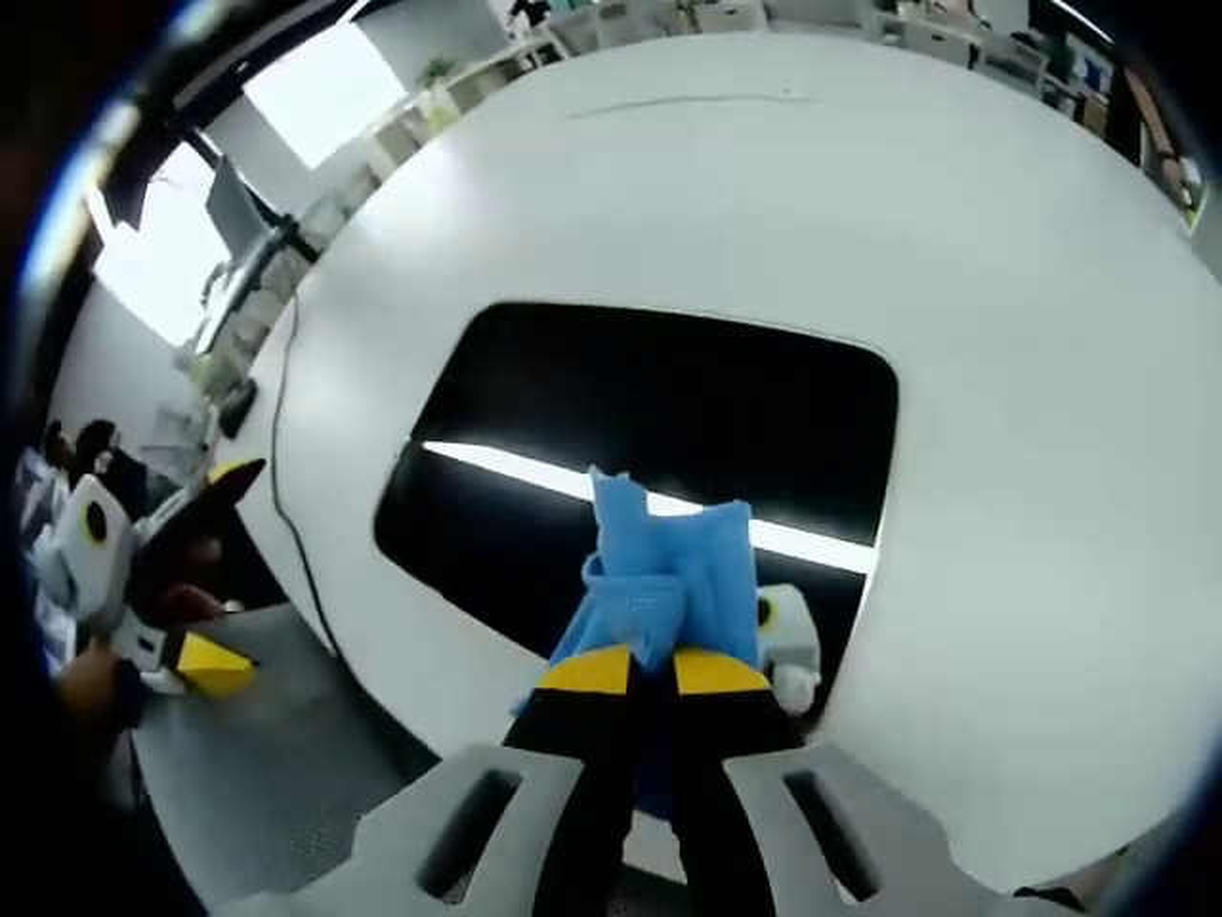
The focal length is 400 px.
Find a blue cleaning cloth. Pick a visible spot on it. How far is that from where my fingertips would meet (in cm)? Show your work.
Where the fingertips would meet: at (665, 632), depth ≈ 12.8 cm
Blue cleaning cloth: at (669, 577), depth ≈ 10.6 cm
Forward = object depth − fingertip depth = 10.6 − 12.8 = -2.2 cm
Right of the fingertips ≈ -0.1 cm
Down from the fingertips ≈ -2.6 cm
Distance = √(forward² + right² + down²) = √((-2.2)² + (-0.1)² + (-2.6)²) = 3.4 cm
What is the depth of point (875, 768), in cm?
9.5
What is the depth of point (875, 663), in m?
0.111
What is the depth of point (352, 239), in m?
0.438
